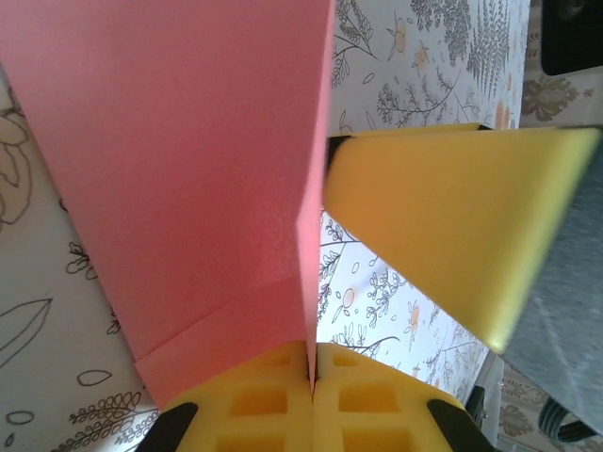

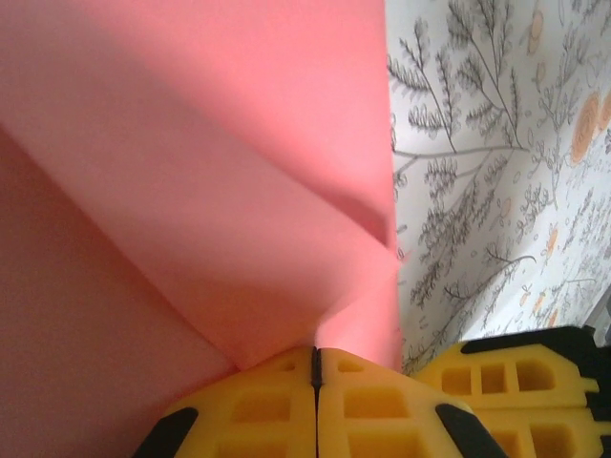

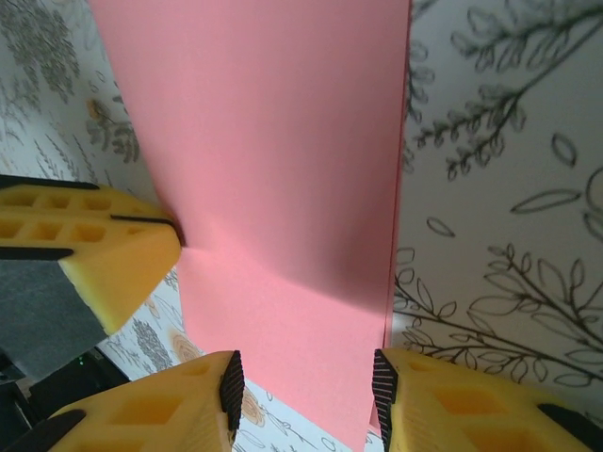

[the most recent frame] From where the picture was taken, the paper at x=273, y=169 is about 9.2 cm away.
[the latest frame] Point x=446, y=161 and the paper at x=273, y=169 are 4.3 cm apart.
